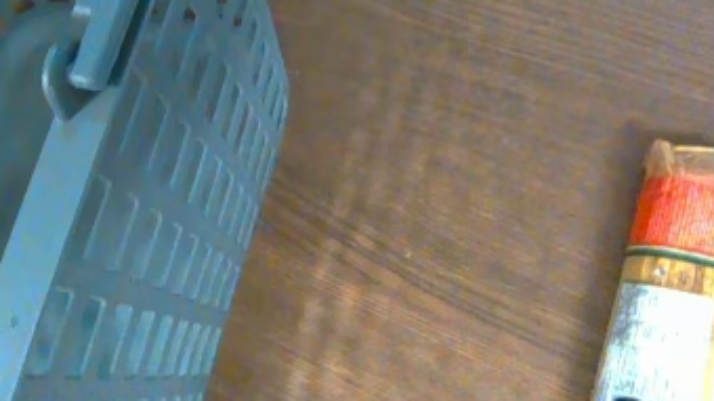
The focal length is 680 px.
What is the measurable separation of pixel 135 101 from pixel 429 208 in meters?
0.269

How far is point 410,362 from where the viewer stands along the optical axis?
15.97 inches

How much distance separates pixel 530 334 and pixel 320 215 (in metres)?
0.143

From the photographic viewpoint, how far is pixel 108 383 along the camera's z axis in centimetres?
21.2

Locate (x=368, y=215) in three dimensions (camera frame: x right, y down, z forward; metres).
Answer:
(0.006, 0.009, 0.434)

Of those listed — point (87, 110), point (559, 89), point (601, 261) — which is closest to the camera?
point (87, 110)

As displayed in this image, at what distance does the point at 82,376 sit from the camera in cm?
18.9

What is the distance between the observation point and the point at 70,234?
15.3 centimetres

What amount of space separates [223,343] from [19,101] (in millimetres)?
226

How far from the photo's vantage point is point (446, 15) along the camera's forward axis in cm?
46.5

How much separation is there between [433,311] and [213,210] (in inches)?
6.45

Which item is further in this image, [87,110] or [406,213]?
[406,213]

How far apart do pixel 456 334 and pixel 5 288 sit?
0.981 feet

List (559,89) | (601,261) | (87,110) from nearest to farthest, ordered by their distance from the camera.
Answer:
(87,110) → (601,261) → (559,89)

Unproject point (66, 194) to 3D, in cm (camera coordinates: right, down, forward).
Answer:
(-6.9, -0.1, 15.4)

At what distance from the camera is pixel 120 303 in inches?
8.19

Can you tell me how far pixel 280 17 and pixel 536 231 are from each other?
22.8 centimetres

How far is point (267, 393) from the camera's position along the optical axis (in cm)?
41.2

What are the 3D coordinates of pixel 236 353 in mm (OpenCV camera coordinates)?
(-76, 96, 421)

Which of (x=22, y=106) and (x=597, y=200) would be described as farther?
(x=22, y=106)

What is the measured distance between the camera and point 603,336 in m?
0.395

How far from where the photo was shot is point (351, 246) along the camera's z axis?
0.430 m
